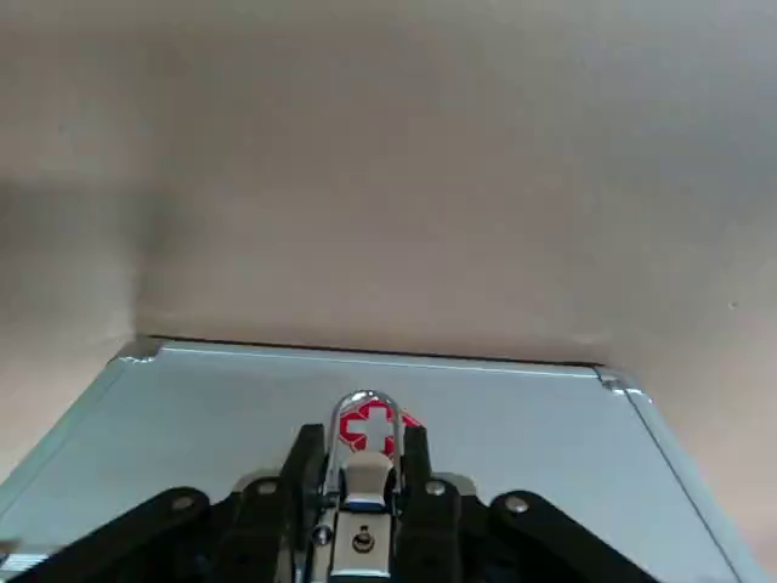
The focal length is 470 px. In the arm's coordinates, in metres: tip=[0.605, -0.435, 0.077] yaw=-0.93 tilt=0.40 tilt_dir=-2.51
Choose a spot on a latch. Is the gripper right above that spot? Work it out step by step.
Latch: at (366, 467)
Going straight down, the gripper lands at: (365, 450)
Offset right in the image: about 0.001 m
Offset up in the image: about -0.001 m
Image right, in the arm's axes = (cos(yaw), sin(yaw)) = (cos(-0.93), sin(-0.93)) = (0.598, -0.802)
Image up, in the arm's axes = (-sin(yaw), cos(yaw)) = (0.802, 0.598)
Move = offset right * image right + offset up * image up = 0.001 * (0.598, -0.802) + (-0.001) * (0.802, 0.598) = (0.000, -0.001) m
Goal = tip + move = (0.605, -0.435) + (0.000, -0.001) = (0.605, -0.436) m
Length of the move = sqrt(0.000^2 + (-0.001)^2) = 0.001 m
Lined up (within 0.02 m)? 0.001 < 0.02, so yes
